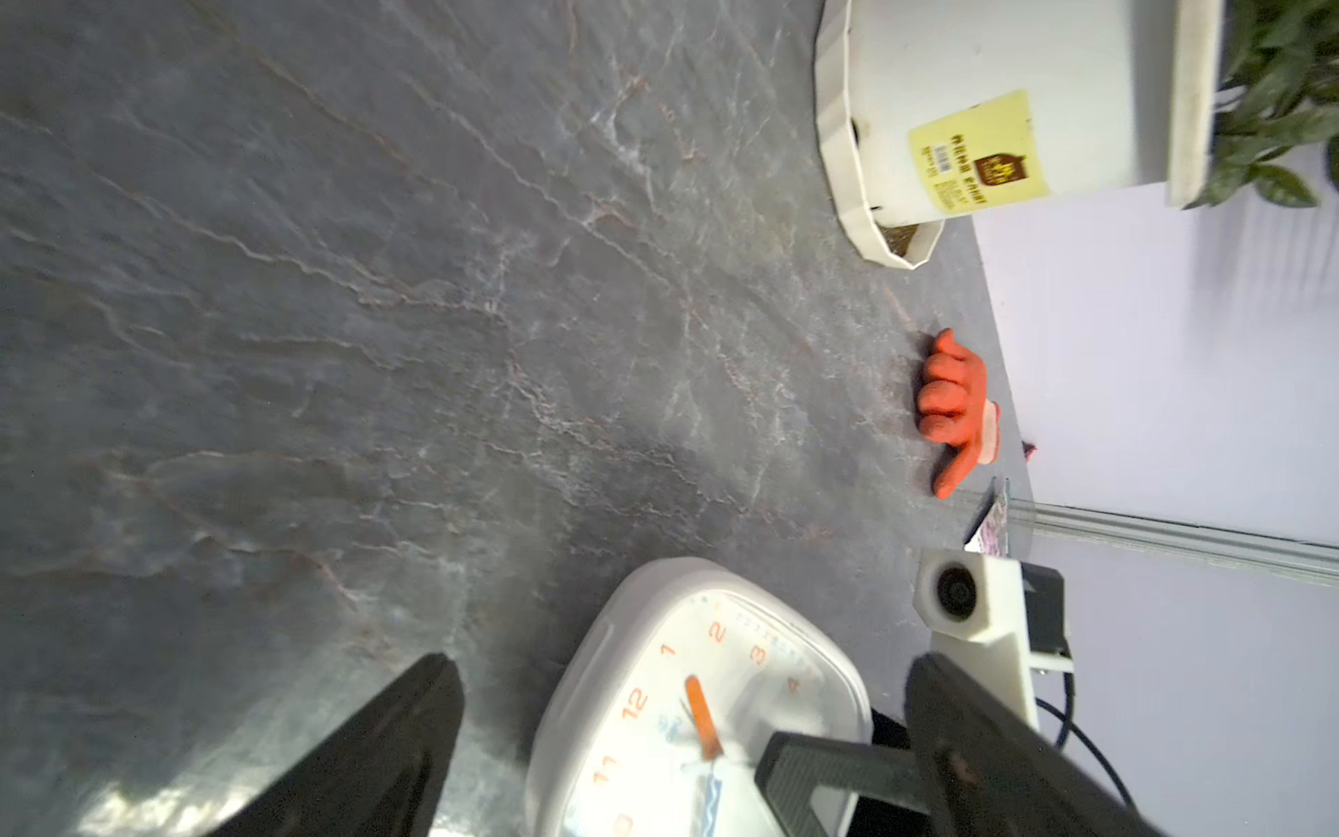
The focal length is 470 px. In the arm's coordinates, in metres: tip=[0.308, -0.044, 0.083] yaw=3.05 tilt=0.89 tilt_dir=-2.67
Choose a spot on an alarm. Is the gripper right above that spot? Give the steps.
Alarm: at (699, 669)
Where the gripper would land: (510, 584)
Gap right in the picture ≈ 0.050 m
Gap up in the picture ≈ -0.033 m
Picture right, in the arm's axes = (cos(yaw), sin(yaw)) = (cos(3.05), sin(3.05)) = (-0.996, 0.091)
Picture up, in the arm's axes = (-sin(yaw), cos(yaw)) = (-0.091, -0.996)
Move = gap right * picture right + gap up * picture up = 0.050 * (-0.996, 0.091) + (-0.033) * (-0.091, -0.996) = (-0.047, 0.037) m
Target = tip + move = (0.308, -0.044) + (-0.047, 0.037) = (0.261, -0.007) m
Distance to move = sqrt((-0.047)^2 + 0.037^2) = 0.060 m
Lined up (within 0.02 m)? 0.060 >= 0.02, so no
